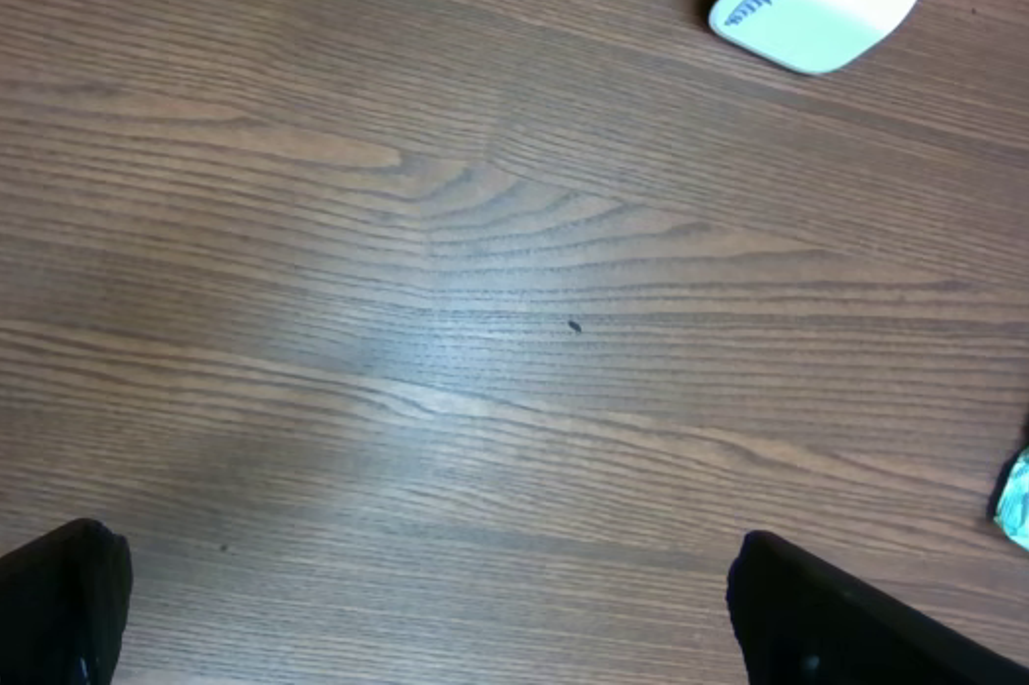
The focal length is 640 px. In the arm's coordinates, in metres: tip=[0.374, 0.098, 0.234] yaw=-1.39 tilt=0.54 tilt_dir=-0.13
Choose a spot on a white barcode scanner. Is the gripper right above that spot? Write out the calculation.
White barcode scanner: pixel (806, 20)
Where the gripper would land: (336, 422)
Gap right in the image: about 0.247 m
Gap up in the image: about 0.219 m
Image right, in the arm's axes = (cos(yaw), sin(yaw)) = (cos(-1.39), sin(-1.39)) = (0.180, -0.984)
Image up, in the arm's axes = (-sin(yaw), cos(yaw)) = (0.984, 0.180)
Move = gap right * image right + gap up * image up = 0.247 * (0.180, -0.984) + 0.219 * (0.984, 0.180) = (0.260, -0.204) m
Goal = tip + move = (0.374, 0.098) + (0.260, -0.204) = (0.634, -0.106) m
Length of the move = sqrt(0.260^2 + (-0.204)^2) = 0.330 m
Lined up (within 0.02 m)? 0.330 >= 0.02, so no
